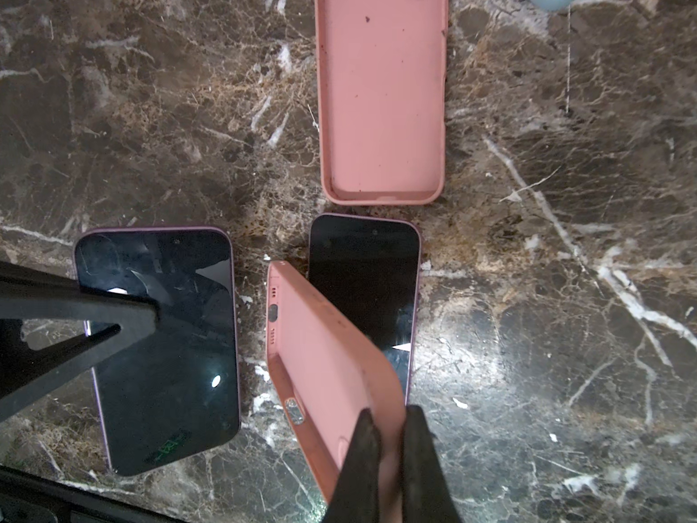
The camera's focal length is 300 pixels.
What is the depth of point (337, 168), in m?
0.19
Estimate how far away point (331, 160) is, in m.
0.19
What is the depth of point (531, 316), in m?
0.18
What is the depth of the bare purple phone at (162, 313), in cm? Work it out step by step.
True span ≈ 14.3 cm
Edge pixels: (149, 228), (185, 456)
Apparent span = sqrt((185 - 149)^2 + (456 - 228)^2) = 231 px
Distance = focal length * true span / apparent span = 300 * 14.3 / 231 = 18.6 cm
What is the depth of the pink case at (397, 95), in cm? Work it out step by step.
True span ≈ 7.4 cm
Edge pixels: (318, 95), (443, 95)
Apparent span = 443 - 318 = 125 px
Distance = focal length * true span / apparent span = 300 * 7.4 / 125 = 17.8 cm
